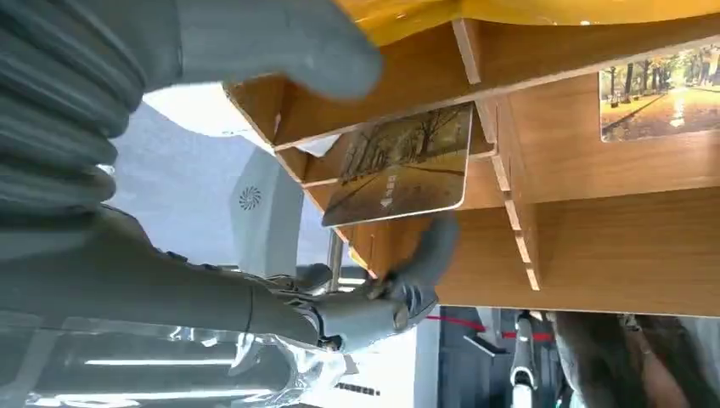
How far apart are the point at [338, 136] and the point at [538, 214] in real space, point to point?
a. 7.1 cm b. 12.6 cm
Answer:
b.
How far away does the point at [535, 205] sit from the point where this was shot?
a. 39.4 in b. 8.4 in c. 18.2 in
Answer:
b.
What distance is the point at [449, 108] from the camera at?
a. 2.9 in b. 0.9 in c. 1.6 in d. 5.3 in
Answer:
d.
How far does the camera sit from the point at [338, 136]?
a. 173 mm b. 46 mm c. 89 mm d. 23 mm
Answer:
a.
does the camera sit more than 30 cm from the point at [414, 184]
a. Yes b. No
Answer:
b.
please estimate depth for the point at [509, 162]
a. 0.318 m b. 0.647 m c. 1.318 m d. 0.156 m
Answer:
d.
